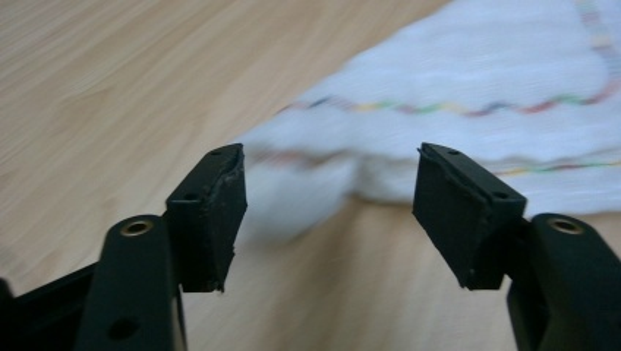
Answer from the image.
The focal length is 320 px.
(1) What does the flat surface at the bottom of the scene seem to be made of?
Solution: Light wood or wood-look laminate
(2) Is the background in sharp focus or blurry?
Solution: Blurry
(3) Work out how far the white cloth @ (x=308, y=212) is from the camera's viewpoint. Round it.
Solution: About 15 cm
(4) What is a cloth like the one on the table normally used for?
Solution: It is normally used for wiping or drying things.
